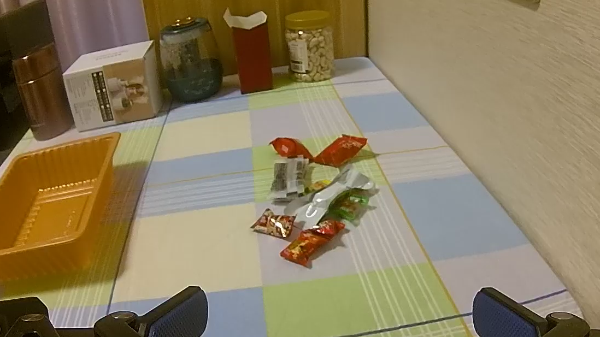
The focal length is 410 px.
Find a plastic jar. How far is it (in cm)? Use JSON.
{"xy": [309, 33], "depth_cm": 77.7}
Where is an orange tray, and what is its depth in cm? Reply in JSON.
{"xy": [39, 220], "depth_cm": 50.0}
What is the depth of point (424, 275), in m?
0.401
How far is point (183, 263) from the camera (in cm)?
42.9
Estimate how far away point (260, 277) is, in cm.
41.1
